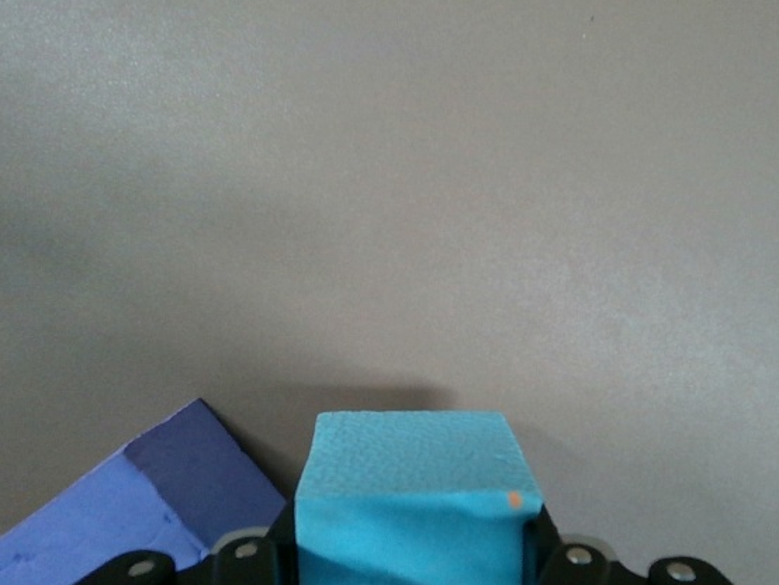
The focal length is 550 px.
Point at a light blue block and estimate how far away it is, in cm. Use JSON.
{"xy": [416, 501], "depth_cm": 12.5}
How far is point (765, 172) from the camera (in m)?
0.218
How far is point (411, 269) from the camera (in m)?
0.203
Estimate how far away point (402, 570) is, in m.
0.125
